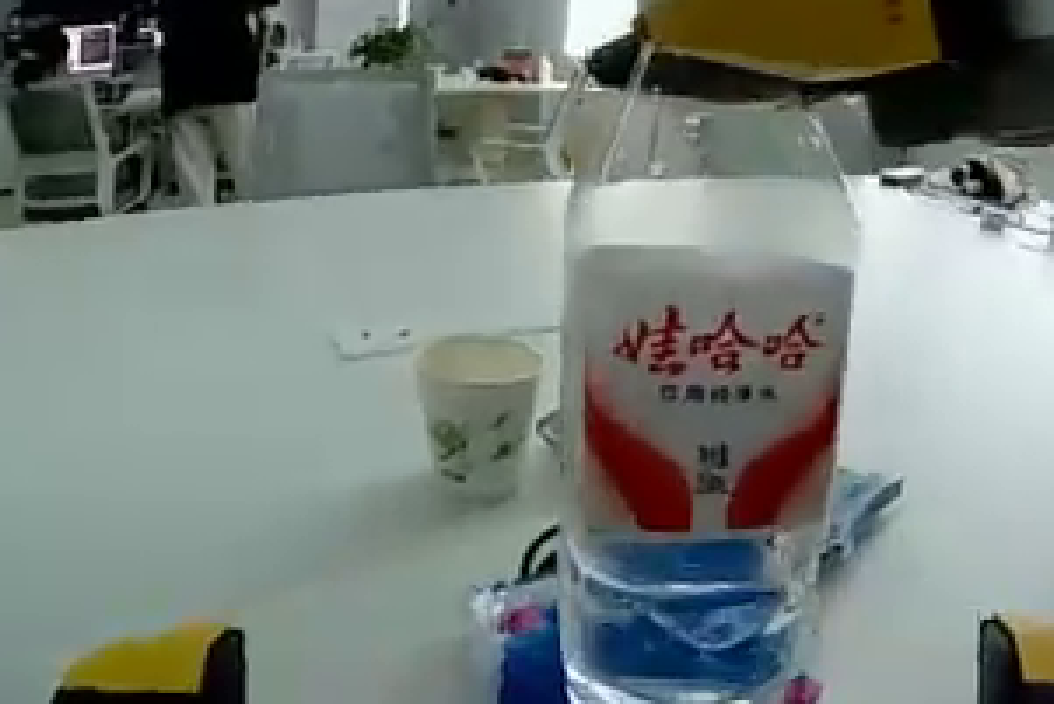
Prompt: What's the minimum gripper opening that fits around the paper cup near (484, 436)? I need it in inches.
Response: around 2.3 inches

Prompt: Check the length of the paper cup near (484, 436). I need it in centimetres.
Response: around 9.5 centimetres

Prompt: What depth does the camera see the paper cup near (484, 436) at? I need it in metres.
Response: around 0.399 metres

